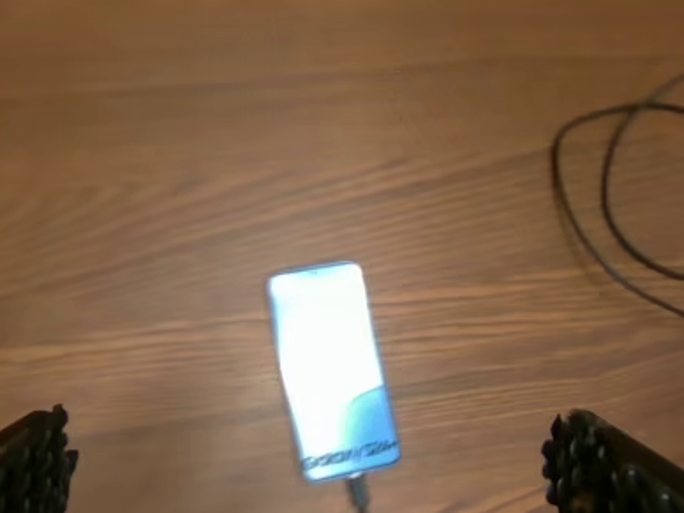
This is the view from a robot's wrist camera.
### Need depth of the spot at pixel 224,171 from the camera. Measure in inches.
~18.9 in

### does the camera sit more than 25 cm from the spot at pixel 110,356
yes

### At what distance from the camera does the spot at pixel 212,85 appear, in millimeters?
~499 mm

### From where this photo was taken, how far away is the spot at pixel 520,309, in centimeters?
~50.2 cm

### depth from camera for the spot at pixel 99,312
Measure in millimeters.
~427 mm

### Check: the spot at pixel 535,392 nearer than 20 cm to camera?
no

